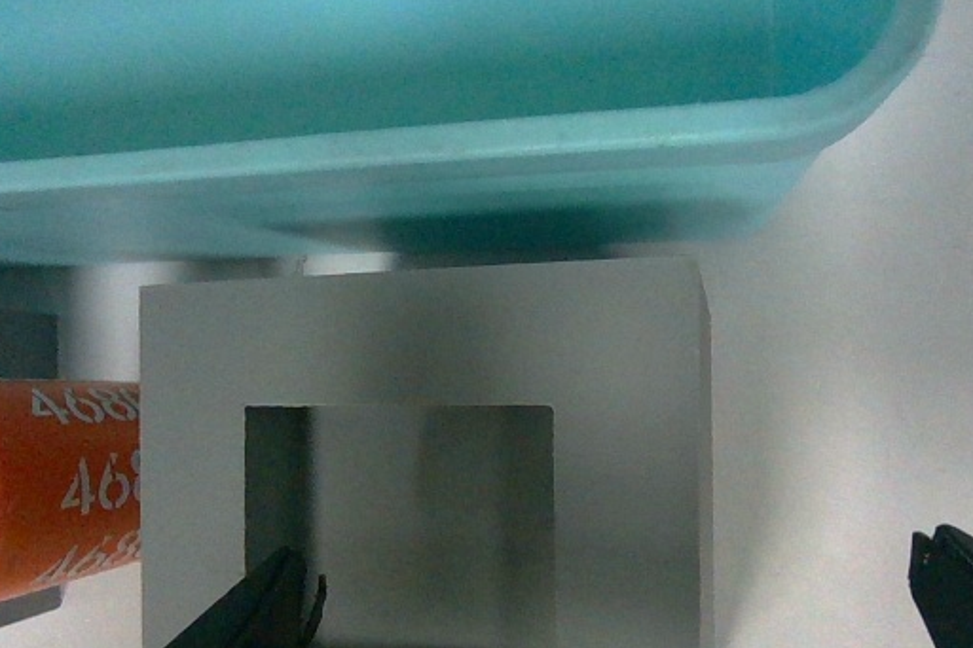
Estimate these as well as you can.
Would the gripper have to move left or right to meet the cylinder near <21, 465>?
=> Left, no doubt.
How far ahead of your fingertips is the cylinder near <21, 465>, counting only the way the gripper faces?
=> Still 0.039 m.
